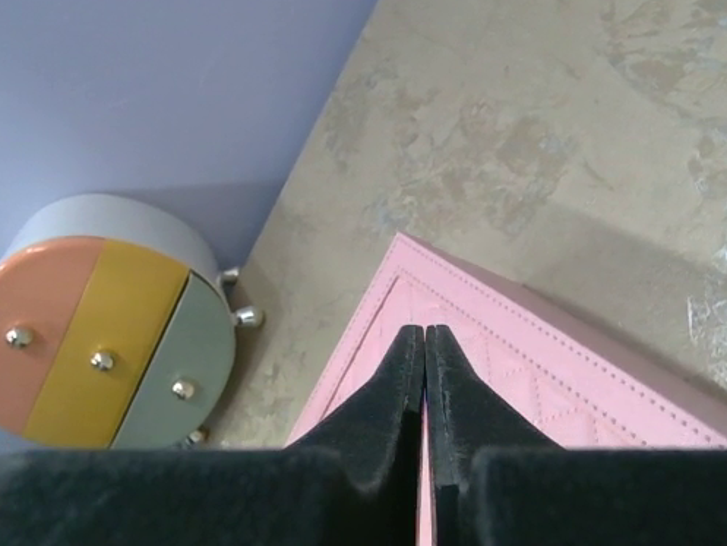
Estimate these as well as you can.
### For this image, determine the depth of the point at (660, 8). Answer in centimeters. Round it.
38 centimetres

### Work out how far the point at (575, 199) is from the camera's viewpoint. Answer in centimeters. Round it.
40 centimetres

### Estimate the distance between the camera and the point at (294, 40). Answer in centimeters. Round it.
76 centimetres

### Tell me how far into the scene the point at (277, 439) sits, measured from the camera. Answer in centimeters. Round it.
61 centimetres

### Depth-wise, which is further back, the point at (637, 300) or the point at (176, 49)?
The point at (176, 49)

